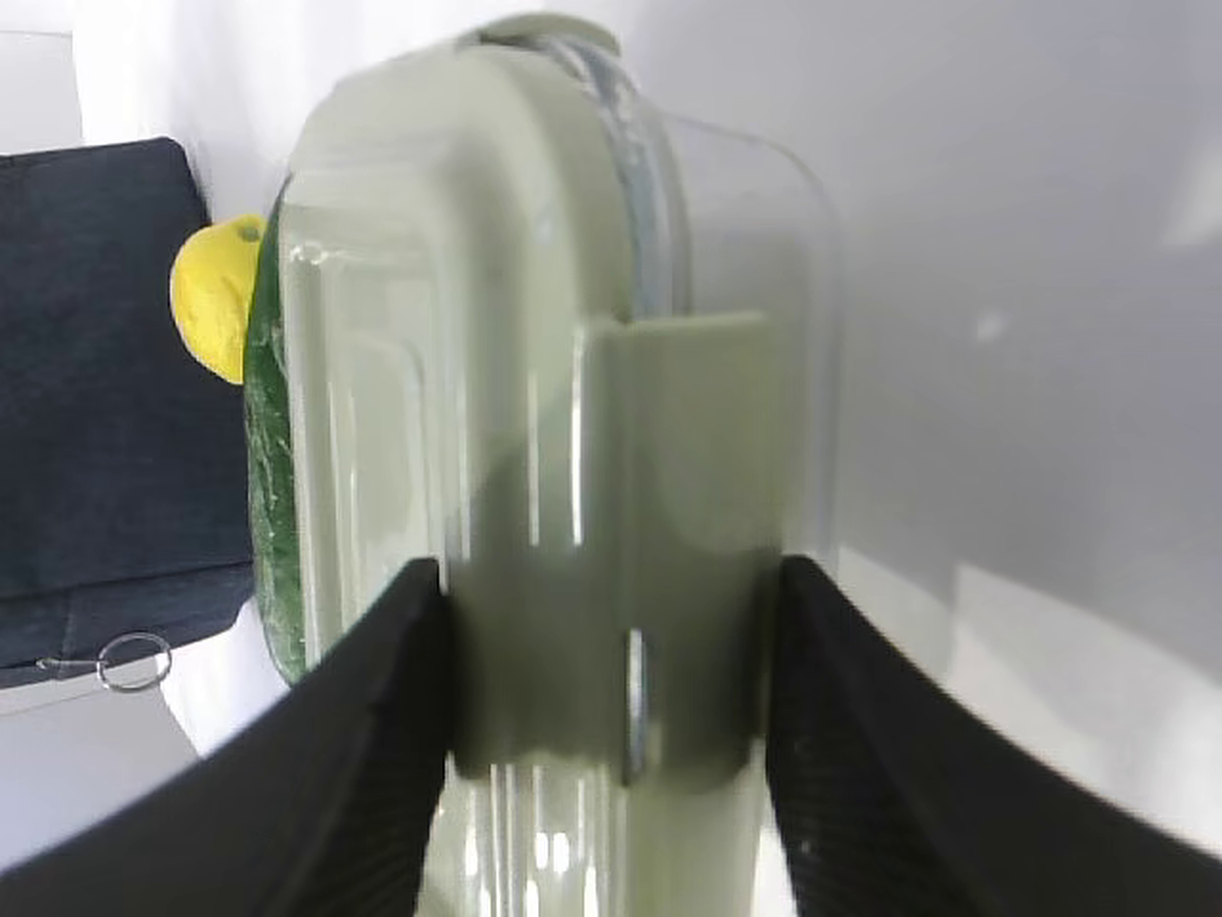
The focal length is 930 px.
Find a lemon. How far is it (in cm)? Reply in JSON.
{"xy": [214, 266], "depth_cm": 32.0}
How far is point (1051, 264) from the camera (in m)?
0.11
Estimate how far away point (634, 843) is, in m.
0.10
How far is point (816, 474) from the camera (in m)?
0.15
